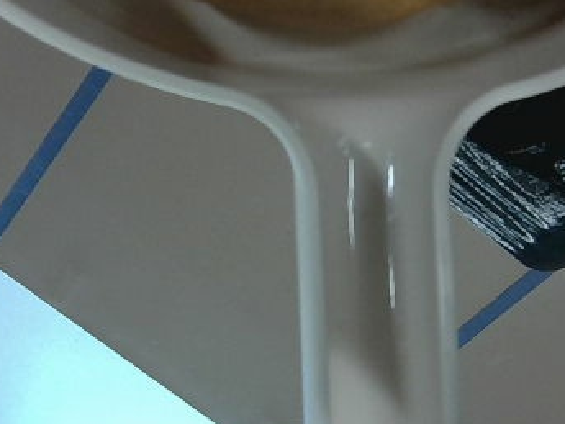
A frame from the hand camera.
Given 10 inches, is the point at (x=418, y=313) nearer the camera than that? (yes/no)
Yes.
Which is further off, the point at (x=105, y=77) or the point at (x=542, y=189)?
The point at (x=105, y=77).
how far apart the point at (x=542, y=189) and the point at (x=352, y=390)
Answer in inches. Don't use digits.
Six inches.
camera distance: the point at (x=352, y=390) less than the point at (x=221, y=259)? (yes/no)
Yes.
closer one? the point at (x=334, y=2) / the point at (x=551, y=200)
The point at (x=334, y=2).
